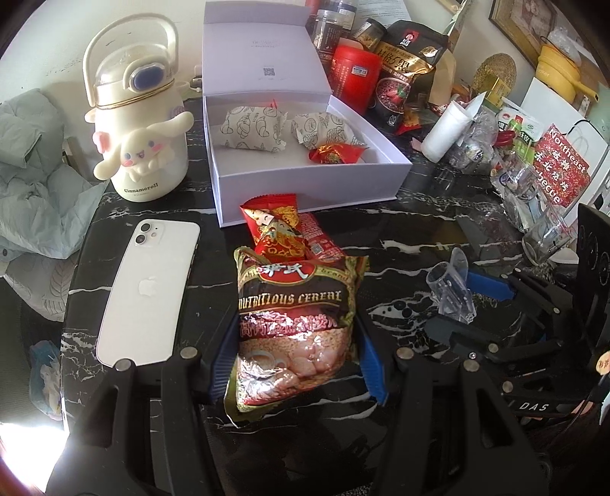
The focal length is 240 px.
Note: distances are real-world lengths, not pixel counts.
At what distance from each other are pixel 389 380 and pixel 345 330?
0.090ft

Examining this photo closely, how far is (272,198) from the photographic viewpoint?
0.692ft

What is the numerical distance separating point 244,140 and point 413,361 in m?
0.299

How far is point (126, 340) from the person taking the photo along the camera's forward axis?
0.133 m

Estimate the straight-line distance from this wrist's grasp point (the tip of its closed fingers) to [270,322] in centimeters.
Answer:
3.7

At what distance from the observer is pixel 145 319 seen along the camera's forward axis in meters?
0.148

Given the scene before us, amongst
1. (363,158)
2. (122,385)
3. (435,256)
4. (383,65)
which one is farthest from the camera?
(383,65)

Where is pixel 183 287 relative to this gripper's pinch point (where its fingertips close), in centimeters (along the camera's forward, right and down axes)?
(4.1, -9.2, 0.0)

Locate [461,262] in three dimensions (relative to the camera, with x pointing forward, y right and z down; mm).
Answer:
(159, 135, 15)

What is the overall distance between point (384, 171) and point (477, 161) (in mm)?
316

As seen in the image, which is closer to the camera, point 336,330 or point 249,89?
point 336,330

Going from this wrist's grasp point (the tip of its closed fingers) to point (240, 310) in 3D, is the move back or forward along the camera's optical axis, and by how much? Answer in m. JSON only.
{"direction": "back", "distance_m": 0.026}

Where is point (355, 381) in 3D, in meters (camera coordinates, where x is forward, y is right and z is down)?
(0.156, 0.045, 0.106)

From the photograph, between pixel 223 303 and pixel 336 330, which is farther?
pixel 223 303

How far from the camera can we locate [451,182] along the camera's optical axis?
37.1cm

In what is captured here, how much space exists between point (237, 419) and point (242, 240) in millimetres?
156

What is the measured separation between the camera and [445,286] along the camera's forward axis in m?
0.142

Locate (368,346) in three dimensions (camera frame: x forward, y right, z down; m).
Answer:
(0.084, 0.028, 0.040)

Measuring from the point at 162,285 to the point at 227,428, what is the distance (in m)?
0.122

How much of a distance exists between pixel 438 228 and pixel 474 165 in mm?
252

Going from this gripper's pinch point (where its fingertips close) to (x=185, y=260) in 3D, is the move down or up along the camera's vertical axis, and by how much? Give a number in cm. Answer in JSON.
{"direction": "up", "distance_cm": 2.1}

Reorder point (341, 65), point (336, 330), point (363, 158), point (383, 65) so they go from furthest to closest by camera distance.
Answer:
1. point (383, 65)
2. point (341, 65)
3. point (363, 158)
4. point (336, 330)

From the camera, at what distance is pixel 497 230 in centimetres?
31.9

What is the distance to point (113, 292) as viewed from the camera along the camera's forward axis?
0.498 feet

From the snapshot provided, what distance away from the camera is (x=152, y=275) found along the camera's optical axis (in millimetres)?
170

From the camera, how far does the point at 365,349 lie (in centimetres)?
8.7

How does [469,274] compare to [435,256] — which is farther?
[435,256]
